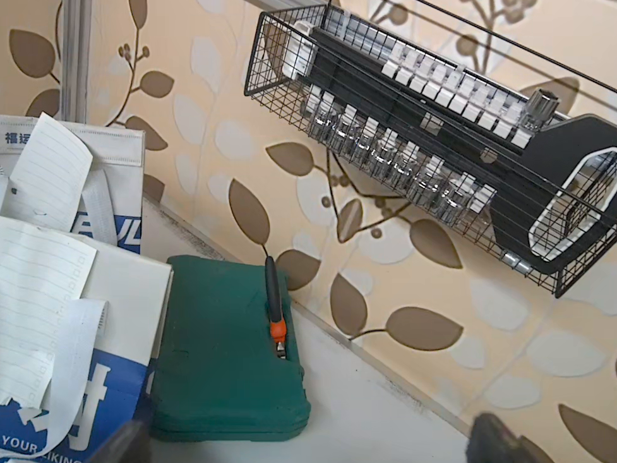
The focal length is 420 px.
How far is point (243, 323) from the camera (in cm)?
58.3
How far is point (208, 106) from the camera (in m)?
0.71
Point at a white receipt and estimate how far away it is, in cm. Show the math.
Pixel: (48, 177)
Opposite edges: (17, 162), (84, 182)
Size in the image = √((84 − 17)² + (182 − 162)²) = 70 px
Real size ≈ 6.7 cm
Depth = focal length × real size ÷ size in the image = 420 × 6.7 ÷ 70 = 40.2 cm
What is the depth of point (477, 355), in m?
0.62
